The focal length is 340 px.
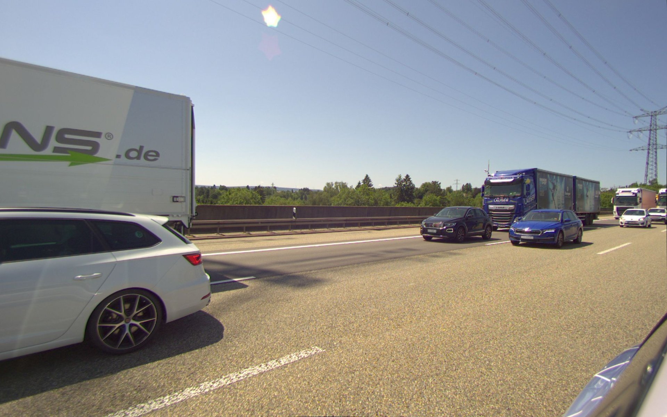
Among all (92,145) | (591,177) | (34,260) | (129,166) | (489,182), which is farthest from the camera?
(591,177)

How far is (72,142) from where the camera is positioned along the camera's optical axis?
234 inches

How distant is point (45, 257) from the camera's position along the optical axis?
3.09 metres

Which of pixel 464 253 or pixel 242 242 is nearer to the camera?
pixel 464 253

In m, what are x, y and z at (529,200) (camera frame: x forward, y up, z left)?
(20.81, 0.22, -12.09)

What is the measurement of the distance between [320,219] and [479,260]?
10.9 metres

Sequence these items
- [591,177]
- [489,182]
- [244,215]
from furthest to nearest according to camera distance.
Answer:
[591,177], [489,182], [244,215]

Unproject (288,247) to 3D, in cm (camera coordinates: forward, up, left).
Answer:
(1222, -146, 143)

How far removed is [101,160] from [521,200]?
21.2m

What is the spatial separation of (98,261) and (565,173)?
94.3 ft

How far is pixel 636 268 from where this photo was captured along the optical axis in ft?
28.2

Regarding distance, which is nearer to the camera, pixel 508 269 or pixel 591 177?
pixel 508 269

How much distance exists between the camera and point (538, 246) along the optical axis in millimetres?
13297

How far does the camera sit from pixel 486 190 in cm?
2224

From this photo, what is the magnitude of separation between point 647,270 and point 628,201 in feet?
153

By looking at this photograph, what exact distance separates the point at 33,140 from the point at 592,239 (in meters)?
20.6

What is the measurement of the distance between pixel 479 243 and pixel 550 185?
12726mm

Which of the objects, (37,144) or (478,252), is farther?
(478,252)

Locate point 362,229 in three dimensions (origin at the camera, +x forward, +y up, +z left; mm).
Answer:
(20892, -1432, -2046)

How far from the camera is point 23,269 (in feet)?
9.76

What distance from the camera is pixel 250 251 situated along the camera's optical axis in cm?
1103

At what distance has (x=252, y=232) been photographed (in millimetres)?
16728

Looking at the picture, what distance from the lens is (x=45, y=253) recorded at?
10.2ft
